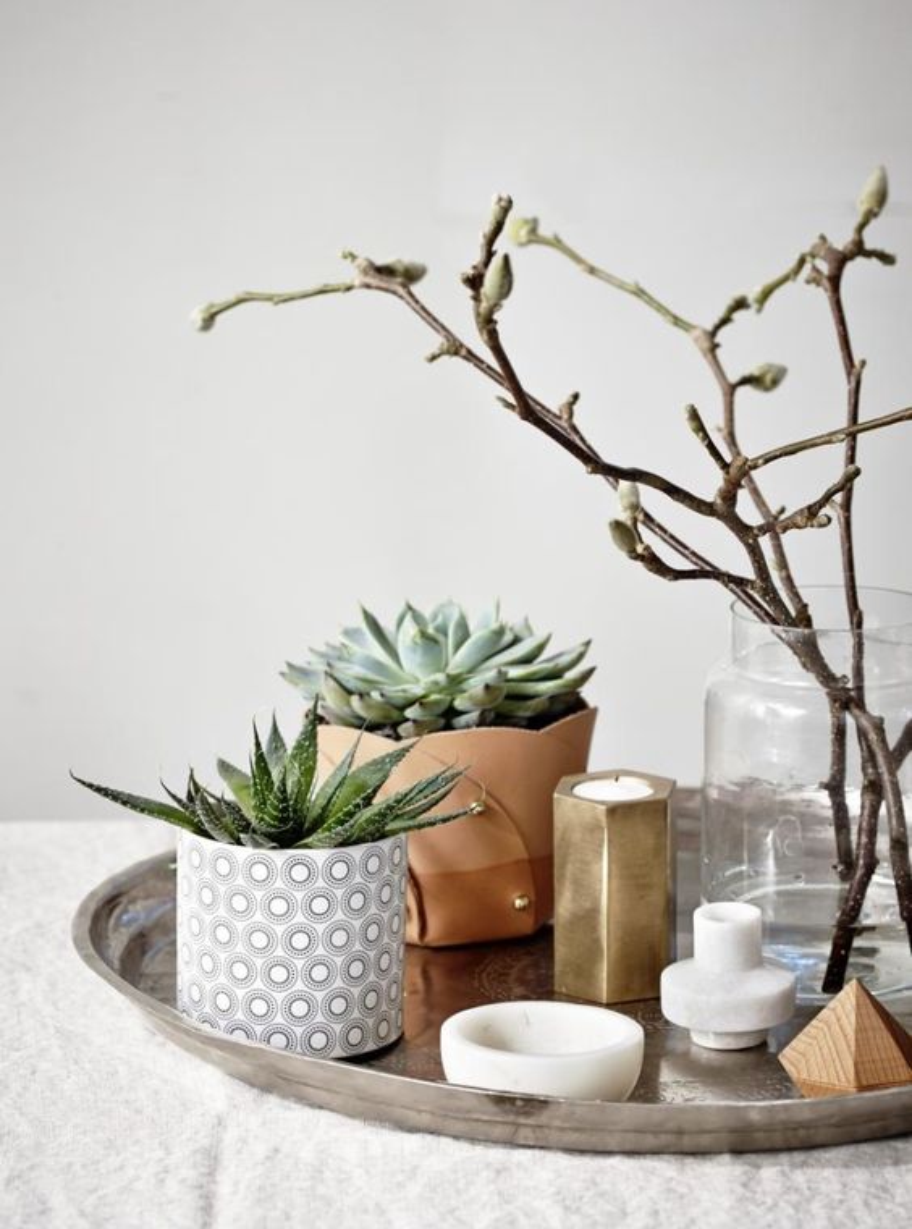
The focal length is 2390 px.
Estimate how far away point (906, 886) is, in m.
1.070
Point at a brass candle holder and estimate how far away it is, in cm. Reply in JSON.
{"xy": [613, 885], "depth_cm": 110.8}
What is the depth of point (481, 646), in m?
1.212
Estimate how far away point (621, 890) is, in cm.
110.9
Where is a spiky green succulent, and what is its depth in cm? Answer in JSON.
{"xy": [301, 799], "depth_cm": 107.1}
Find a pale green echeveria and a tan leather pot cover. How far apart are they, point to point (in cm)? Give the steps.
Pale green echeveria: pixel (442, 673), depth ~ 119.1 cm
Tan leather pot cover: pixel (492, 841), depth ~ 118.9 cm
Difference across the image ~ 8.7 cm
Depth difference = 119.1 - 118.9 = 0.2 cm
Distance = sqrt(difference across the image**2 + depth difference**2) = sqrt(8.7**2 + 0.2**2) = 8.7 cm
